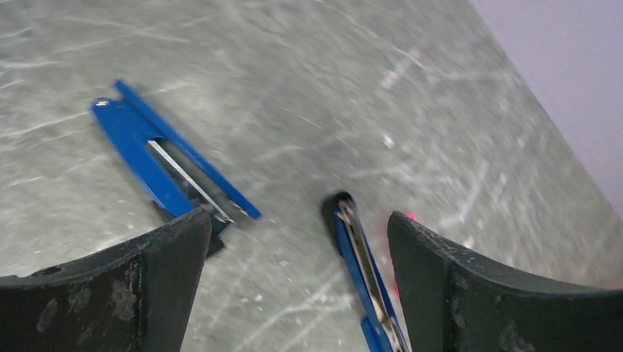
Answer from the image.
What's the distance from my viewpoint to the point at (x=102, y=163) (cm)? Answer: 25.0 cm
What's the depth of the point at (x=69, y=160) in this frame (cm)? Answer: 24.1 cm
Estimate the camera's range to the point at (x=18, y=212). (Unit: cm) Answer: 22.6 cm
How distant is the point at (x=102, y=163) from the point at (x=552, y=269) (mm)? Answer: 604 mm
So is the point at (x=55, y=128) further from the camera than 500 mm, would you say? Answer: no
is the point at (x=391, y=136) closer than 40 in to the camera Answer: yes
